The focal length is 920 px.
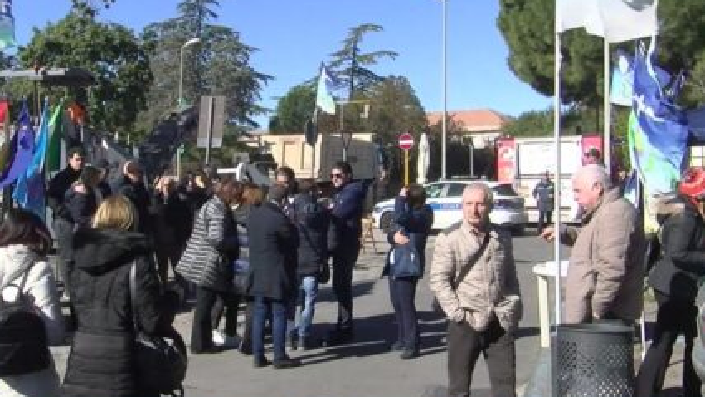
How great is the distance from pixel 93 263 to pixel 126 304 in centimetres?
25

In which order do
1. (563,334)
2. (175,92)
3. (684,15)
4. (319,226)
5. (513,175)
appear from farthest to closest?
1. (175,92)
2. (513,175)
3. (684,15)
4. (319,226)
5. (563,334)

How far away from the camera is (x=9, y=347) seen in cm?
411

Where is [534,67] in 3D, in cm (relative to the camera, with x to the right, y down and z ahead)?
(652, -470, 3335)

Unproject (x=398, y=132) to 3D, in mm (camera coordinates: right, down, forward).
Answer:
(2801, -4038, 56223)

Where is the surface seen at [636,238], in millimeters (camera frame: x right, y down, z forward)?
(1738, 241, 5799)

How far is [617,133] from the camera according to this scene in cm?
3270

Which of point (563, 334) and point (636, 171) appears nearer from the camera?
point (563, 334)

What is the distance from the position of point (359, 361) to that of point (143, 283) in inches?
206

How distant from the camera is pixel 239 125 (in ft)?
239

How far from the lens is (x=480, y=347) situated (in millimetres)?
5753

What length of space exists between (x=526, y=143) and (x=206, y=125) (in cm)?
1778

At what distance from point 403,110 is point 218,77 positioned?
2200cm

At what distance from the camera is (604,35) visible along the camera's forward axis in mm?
5676

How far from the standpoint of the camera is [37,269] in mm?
4366

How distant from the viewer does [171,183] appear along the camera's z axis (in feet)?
39.8

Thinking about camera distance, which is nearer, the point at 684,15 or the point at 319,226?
the point at 319,226

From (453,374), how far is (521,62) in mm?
29396

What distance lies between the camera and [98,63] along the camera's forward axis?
108 feet

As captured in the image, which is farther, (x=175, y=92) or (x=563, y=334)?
(x=175, y=92)

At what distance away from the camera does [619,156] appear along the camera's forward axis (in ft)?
96.2

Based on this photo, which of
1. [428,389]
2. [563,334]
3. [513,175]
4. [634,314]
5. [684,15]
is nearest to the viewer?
[563,334]

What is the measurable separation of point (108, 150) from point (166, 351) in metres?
14.3
